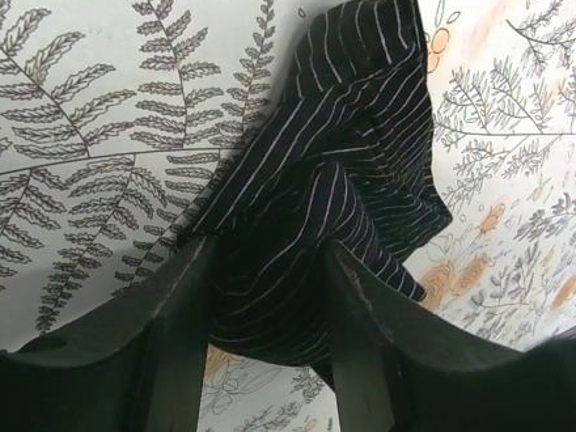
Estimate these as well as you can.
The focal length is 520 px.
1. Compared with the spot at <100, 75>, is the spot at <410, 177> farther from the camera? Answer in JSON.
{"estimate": true}
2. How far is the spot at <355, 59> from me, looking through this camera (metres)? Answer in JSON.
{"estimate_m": 0.136}
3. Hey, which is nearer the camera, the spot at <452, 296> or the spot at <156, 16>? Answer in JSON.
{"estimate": "spot at <156, 16>"}
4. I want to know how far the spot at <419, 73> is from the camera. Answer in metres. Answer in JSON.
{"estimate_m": 0.150}
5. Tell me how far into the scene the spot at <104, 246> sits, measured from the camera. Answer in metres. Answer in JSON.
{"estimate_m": 0.132}
